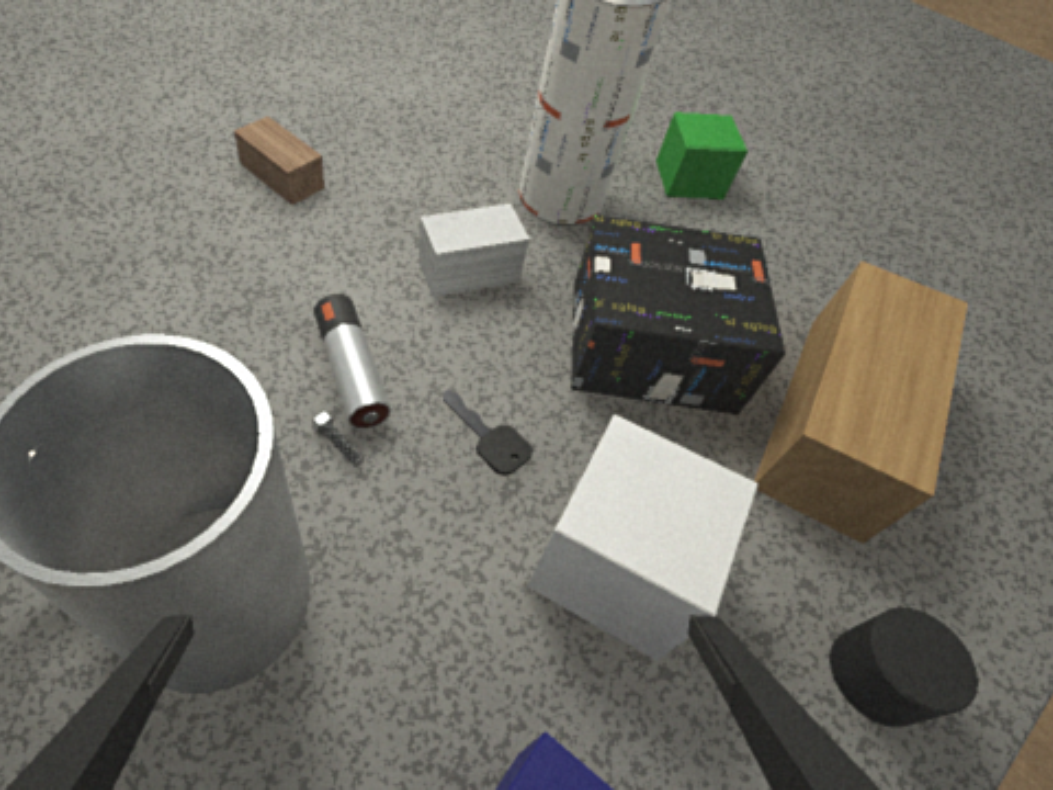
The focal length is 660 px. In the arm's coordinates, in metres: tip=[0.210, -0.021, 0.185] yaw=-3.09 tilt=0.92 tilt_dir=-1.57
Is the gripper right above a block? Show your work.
Block: pixel (472, 249)
Spot straight below the gripper: (415, 732)
Offset right in the picture ≈ 0.025 m
Offset up in the picture ≈ 0.222 m
Picture right, in the arm's axes = (cos(yaw), sin(yaw)) = (cos(-3.09), sin(-3.09)) = (-0.999, -0.052)
Picture up, in the arm's axes = (-sin(yaw), cos(yaw)) = (0.052, -0.999)
Move = offset right × picture right + offset up × picture up = 0.025 × (-0.999, -0.052) + 0.222 × (0.052, -0.999) = (-0.013, -0.223) m
New position = tip + move = (0.210, -0.021) + (-0.013, -0.223) = (0.197, -0.244) m
Distance to move = √((-0.013)² + (-0.223)²) = 0.223 m
Lined up (within 0.02 m)? 0.223 ≥ 0.02, so no
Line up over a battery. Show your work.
Battery: pixel (352, 363)
Spot straight below the gripper: (415, 732)
Offset right in the picture ≈ -0.033 m
Offset up in the picture ≈ 0.152 m
Picture right, in the arm's axes = (cos(yaw), sin(yaw)) = (cos(-3.09), sin(-3.09)) = (-0.999, -0.052)
Picture up, in the arm's axes = (-sin(yaw), cos(yaw)) = (0.052, -0.999)
Move = offset right × picture right + offset up × picture up = -0.033 × (-0.999, -0.052) + 0.152 × (0.052, -0.999) = (0.041, -0.150) m
New position = tip + move = (0.210, -0.021) + (0.041, -0.150) = (0.251, -0.171) m
Distance to move = √(0.041² + (-0.150)²) = 0.156 m
Lined up to begin with (within 0.02 m)? 0.156 ≥ 0.02, so no
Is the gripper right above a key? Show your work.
Key: pixel (492, 439)
Spot straight below the gripper: (415, 732)
Offset right in the picture ≈ 0.034 m
Offset up in the picture ≈ 0.123 m
Picture right, in the arm's axes = (cos(yaw), sin(yaw)) = (cos(-3.09), sin(-3.09)) = (-0.999, -0.052)
Picture up, in the arm's axes = (-sin(yaw), cos(yaw)) = (0.052, -0.999)
Move = offset right × picture right + offset up × picture up = 0.034 × (-0.999, -0.052) + 0.123 × (0.052, -0.999) = (-0.028, -0.125) m
New position = tip + move = (0.210, -0.021) + (-0.028, -0.125) = (0.182, -0.146) m
Distance to move = √((-0.028)² + (-0.125)²) = 0.128 m
Lined up (within 0.02 m)? 0.128 ≥ 0.02, so no
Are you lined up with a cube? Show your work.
Cube: pixel (646, 538)
Spot straight below the gripper: (415, 732)
Offset right in the picture ≈ 0.076 m
Offset up in the picture ≈ 0.052 m
Picture right, in the arm's axes = (cos(yaw), sin(yaw)) = (cos(-3.09), sin(-3.09)) = (-0.999, -0.052)
Picture up, in the arm's axes = (-sin(yaw), cos(yaw)) = (0.052, -0.999)
Move = offset right × picture right + offset up × picture up = 0.076 × (-0.999, -0.052) + 0.052 × (0.052, -0.999) = (-0.073, -0.056) m
New position = tip + move = (0.210, -0.021) + (-0.073, -0.056) = (0.137, -0.077) m
Distance to move = √((-0.073)² + (-0.056)²) = 0.092 m
Lined up (within 0.02 m)? 0.092 ≥ 0.02, so no
